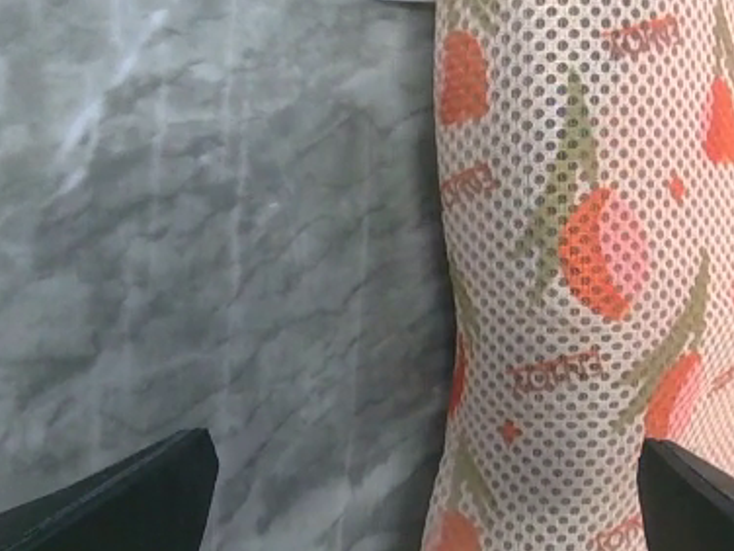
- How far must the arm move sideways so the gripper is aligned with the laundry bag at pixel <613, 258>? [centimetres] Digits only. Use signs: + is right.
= +4.2
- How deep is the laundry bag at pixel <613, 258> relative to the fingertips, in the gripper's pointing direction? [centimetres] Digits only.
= 5.0
